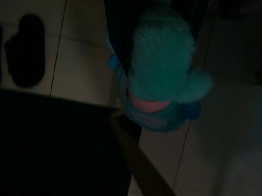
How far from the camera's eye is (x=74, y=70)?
1.904 feet

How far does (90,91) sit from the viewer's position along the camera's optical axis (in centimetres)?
58.8

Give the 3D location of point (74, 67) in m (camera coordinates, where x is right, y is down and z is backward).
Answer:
(-0.187, -0.099, -0.580)

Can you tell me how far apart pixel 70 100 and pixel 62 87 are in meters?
0.048

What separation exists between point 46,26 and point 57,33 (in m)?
0.039

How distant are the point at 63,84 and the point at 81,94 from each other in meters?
0.069

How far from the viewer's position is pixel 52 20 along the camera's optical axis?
1.794ft

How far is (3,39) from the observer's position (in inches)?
21.30

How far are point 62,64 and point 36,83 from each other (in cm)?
12.9

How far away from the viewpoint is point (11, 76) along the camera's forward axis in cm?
57.7

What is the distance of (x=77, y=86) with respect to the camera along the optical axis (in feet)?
1.921

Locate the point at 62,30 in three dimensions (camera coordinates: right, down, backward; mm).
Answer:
(-222, -220, -566)

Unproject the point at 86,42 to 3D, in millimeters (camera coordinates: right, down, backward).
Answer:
(-143, -181, -568)

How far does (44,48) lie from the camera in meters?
0.553

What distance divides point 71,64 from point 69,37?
0.290ft

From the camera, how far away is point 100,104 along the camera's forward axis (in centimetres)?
59.0

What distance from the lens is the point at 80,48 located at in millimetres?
574

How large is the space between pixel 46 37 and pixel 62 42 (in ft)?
0.158
